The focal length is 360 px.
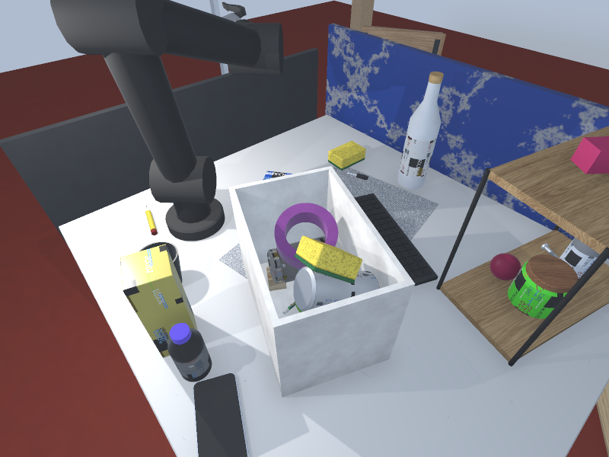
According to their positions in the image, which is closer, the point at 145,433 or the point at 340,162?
the point at 340,162

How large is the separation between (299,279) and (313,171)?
0.233 meters

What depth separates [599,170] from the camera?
1.739ft

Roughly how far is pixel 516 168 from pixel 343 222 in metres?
0.292

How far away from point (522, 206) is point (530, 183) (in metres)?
0.454

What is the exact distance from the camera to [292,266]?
2.163ft

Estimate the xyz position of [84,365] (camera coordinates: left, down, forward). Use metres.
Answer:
(0.892, 0.556, 1.444)

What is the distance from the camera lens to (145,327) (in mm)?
572

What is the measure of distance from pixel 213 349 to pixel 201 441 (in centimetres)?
15.4

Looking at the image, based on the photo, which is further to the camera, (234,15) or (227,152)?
(227,152)

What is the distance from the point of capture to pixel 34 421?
4.248ft

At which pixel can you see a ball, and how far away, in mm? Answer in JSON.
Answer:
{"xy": [505, 266], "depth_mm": 714}

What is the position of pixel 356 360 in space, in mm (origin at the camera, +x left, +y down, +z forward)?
(-87, 220, 594)

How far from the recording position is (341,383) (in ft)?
1.999

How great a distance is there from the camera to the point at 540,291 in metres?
0.635

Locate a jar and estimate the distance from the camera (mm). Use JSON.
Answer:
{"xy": [541, 285], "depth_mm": 631}

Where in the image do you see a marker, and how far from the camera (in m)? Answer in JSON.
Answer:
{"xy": [151, 222], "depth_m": 0.884}

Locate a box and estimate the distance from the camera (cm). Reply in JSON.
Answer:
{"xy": [156, 293], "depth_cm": 53.3}

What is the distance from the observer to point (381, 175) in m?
1.043

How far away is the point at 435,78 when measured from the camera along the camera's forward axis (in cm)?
80.8

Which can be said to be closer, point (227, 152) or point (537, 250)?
point (537, 250)
